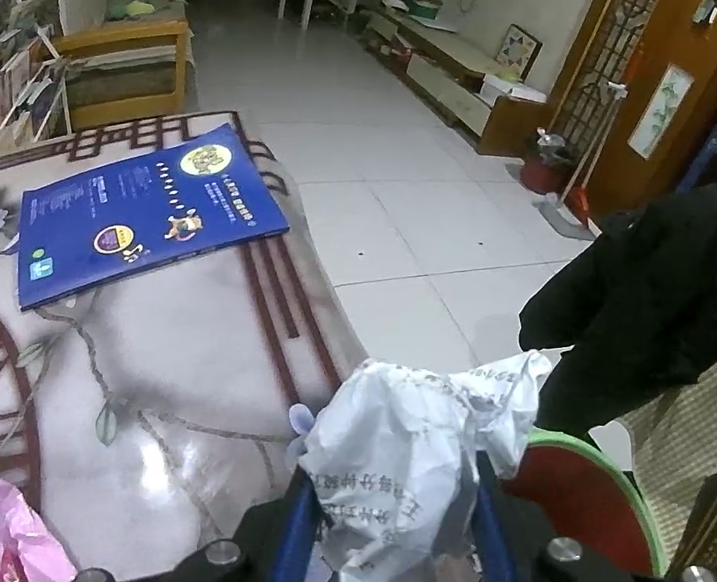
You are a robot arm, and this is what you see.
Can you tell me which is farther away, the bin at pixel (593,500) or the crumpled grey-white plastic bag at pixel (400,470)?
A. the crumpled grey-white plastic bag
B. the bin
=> B
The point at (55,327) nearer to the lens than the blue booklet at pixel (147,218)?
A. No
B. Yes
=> B
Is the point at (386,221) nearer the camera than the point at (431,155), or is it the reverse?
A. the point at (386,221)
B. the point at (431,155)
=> A
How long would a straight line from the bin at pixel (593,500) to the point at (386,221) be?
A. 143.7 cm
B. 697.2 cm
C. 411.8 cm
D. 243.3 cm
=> A
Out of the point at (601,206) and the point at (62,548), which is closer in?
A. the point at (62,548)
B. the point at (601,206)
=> A
